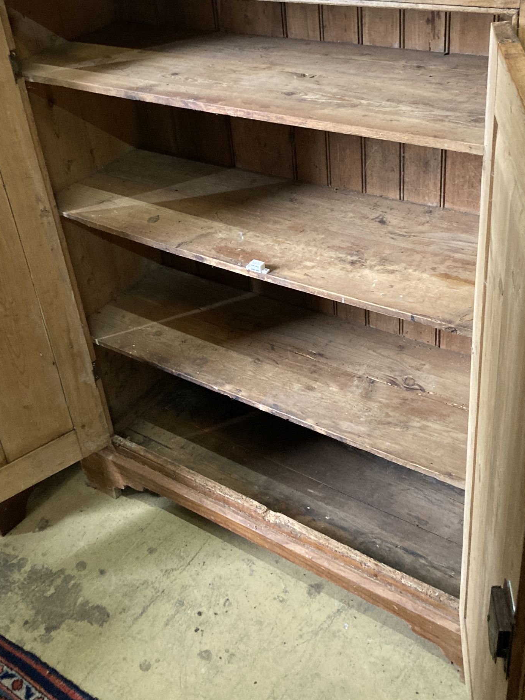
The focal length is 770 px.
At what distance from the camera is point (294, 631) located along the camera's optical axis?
181cm

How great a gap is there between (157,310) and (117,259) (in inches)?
7.0

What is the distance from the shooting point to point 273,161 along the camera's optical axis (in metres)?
1.79

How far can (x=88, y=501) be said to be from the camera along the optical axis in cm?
220

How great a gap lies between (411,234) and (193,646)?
105 centimetres

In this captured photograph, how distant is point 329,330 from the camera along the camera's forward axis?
6.16 feet

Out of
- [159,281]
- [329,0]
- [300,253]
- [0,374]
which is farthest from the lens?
[159,281]

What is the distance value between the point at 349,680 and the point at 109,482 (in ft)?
2.77

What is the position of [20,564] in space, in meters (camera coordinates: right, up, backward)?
(-0.63, -0.56, -2.02)

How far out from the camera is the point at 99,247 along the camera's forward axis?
197 centimetres

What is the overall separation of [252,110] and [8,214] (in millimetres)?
660

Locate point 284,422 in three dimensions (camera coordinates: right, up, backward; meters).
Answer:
(0.06, -0.20, -2.14)

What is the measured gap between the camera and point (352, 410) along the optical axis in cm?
163

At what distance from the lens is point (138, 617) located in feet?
6.11

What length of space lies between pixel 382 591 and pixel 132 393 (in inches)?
36.0

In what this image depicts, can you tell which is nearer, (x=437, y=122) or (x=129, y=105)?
(x=437, y=122)

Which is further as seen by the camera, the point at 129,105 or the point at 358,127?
the point at 129,105

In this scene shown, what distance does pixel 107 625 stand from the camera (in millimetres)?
1849

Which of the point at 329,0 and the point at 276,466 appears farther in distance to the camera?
the point at 276,466

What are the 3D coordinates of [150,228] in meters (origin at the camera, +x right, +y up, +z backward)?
(-0.24, 0.27, -1.67)

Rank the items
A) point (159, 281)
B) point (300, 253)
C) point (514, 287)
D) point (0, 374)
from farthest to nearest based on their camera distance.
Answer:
1. point (159, 281)
2. point (0, 374)
3. point (300, 253)
4. point (514, 287)

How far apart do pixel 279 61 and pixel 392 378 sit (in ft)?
2.31

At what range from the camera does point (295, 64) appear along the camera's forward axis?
4.70ft
